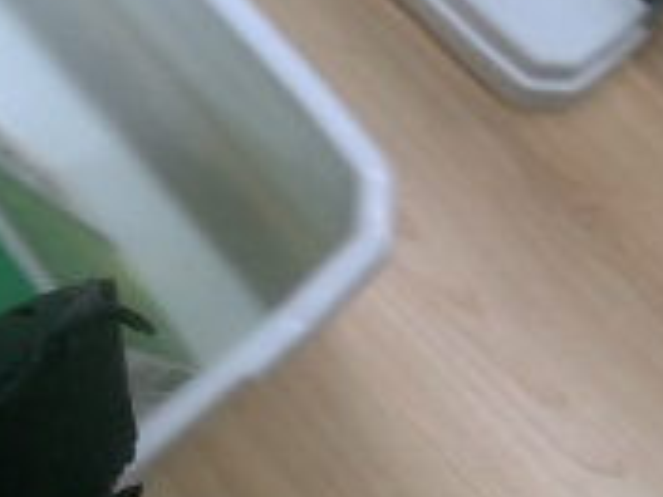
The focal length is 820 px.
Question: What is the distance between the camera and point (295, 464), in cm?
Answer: Roughly 28.9 cm from the viewpoint.

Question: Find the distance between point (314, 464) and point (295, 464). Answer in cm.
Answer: approx 0.7 cm

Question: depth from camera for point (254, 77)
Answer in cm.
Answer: About 19.7 cm.

